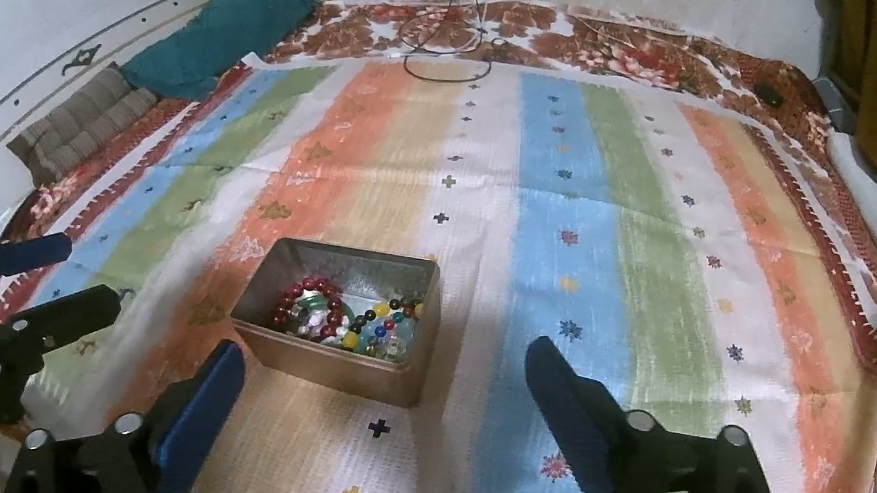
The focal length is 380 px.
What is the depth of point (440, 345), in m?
0.298
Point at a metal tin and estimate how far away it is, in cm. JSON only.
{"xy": [376, 276], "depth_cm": 31.1}
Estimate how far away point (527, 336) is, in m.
0.289
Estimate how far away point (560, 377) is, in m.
0.093
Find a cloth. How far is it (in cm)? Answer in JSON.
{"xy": [256, 12], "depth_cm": 85.1}
